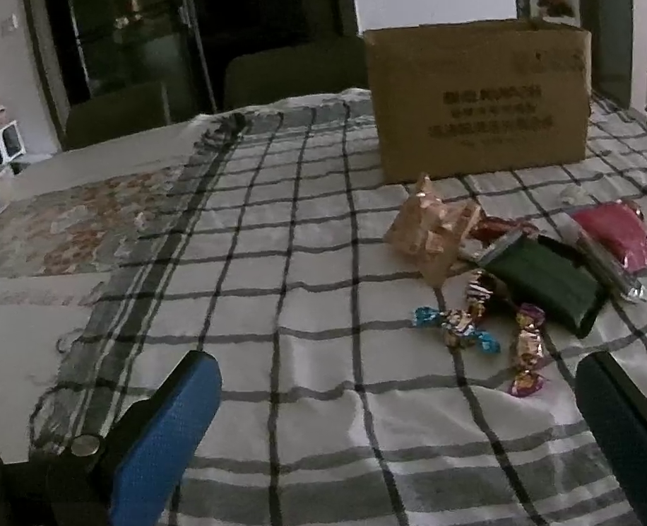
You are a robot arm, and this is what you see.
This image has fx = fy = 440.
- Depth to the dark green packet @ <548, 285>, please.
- Measured from the camera, the dark green packet @ <548, 285> is 0.252 metres away.
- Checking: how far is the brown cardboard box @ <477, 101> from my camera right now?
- The photo places the brown cardboard box @ <477, 101> at a depth of 0.383 metres.
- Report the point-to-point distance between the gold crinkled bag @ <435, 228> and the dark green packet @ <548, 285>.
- The distance from the gold crinkled bag @ <435, 228> to the dark green packet @ <548, 285> is 0.090 metres.
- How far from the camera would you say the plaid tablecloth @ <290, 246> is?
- In this image, the depth of the plaid tablecloth @ <290, 246> is roughly 0.392 metres.
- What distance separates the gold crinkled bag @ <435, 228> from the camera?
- The depth of the gold crinkled bag @ <435, 228> is 0.300 metres.
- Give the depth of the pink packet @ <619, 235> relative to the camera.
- The camera's distance to the pink packet @ <619, 235> comes out to 0.272 metres.
